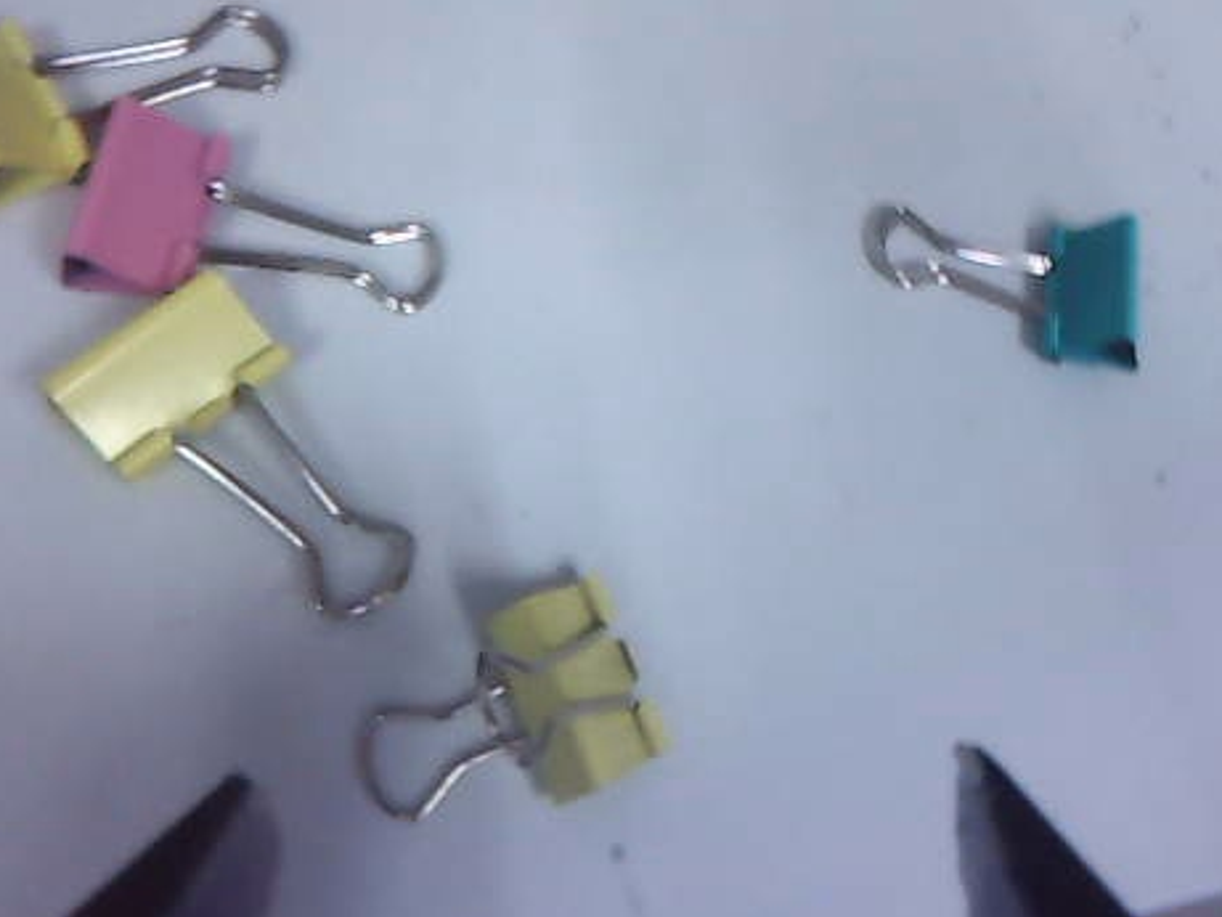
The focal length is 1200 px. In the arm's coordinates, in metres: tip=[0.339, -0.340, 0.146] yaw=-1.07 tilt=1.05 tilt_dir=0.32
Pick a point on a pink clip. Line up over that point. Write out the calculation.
Pink clip: at (152, 197)
Where the gripper would land: (481, 868)
Offset right in the picture ≈ -0.055 m
Offset up in the picture ≈ 0.078 m
Picture right, in the arm's axes = (cos(yaw), sin(yaw)) = (cos(-1.07), sin(-1.07)) = (0.480, -0.877)
Picture up, in the arm's axes = (-sin(yaw), cos(yaw)) = (0.877, 0.480)
Move = offset right × picture right + offset up × picture up = -0.055 × (0.480, -0.877) + 0.078 × (0.877, 0.480) = (0.042, 0.086) m
Goal = tip + move = (0.339, -0.340) + (0.042, 0.086) = (0.381, -0.254) m
Length of the move = √(0.042² + 0.086²) = 0.096 m
Lined up before moving (within 0.02 m)? 0.096 ≥ 0.02, so no
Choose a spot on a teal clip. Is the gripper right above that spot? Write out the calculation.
Teal clip: at (1088, 287)
Where the gripper would land: (481, 868)
Offset right in the picture ≈ 0.091 m
Offset up in the picture ≈ 0.095 m
Picture right, in the arm's axes = (cos(yaw), sin(yaw)) = (cos(-1.07), sin(-1.07)) = (0.480, -0.877)
Picture up, in the arm's axes = (-sin(yaw), cos(yaw)) = (0.877, 0.480)
Move = offset right × picture right + offset up × picture up = 0.091 × (0.480, -0.877) + 0.095 × (0.877, 0.480) = (0.127, -0.034) m
Goal = tip + move = (0.339, -0.340) + (0.127, -0.034) = (0.466, -0.374) m
Length of the move = √(0.127² + (-0.034)²) = 0.131 m
Lined up (within 0.02 m)? 0.131 ≥ 0.02, so no
